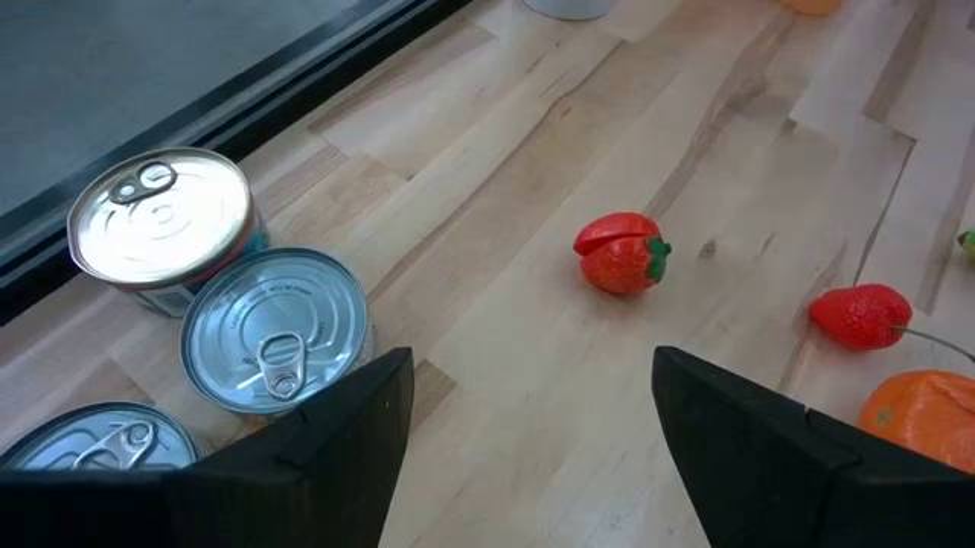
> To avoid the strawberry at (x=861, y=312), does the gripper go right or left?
left
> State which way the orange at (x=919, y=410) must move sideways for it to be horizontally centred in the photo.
left
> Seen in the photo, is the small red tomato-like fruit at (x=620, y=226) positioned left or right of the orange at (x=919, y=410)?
left
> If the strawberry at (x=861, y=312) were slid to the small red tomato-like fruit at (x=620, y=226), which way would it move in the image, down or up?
up
